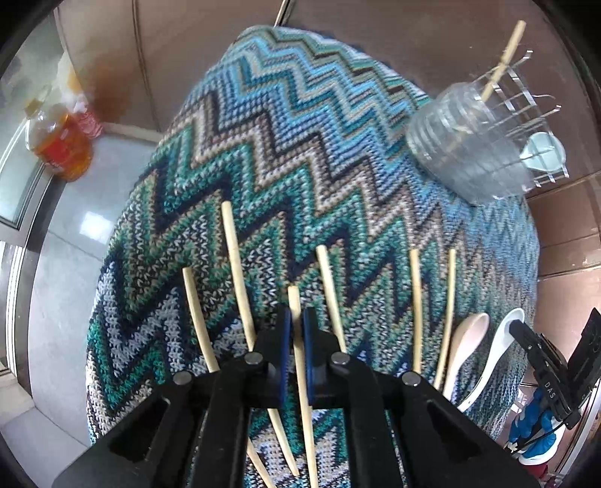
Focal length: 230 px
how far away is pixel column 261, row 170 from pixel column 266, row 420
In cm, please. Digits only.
15.5
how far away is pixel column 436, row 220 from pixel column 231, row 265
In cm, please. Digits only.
17.5
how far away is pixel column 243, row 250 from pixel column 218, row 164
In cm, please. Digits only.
5.4
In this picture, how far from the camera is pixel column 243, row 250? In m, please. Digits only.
0.128
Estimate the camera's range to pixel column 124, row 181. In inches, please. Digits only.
20.1
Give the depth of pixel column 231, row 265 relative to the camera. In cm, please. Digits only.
12.3
